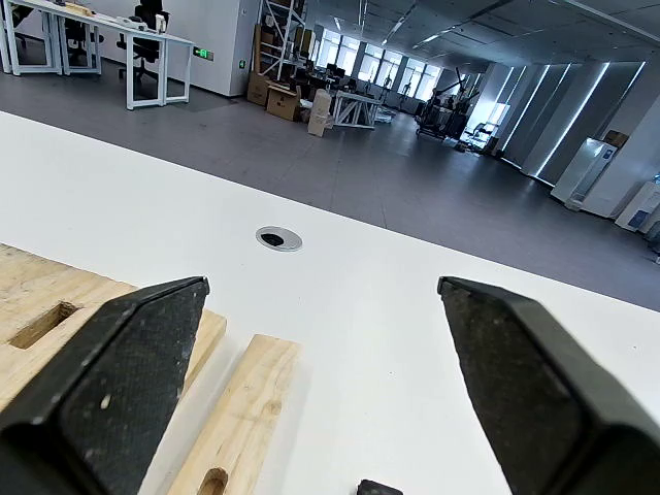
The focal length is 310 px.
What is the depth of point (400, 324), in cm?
31.4
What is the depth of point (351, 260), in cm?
39.1
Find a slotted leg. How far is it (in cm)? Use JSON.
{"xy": [242, 413], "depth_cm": 17.5}
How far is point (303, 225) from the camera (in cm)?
43.5
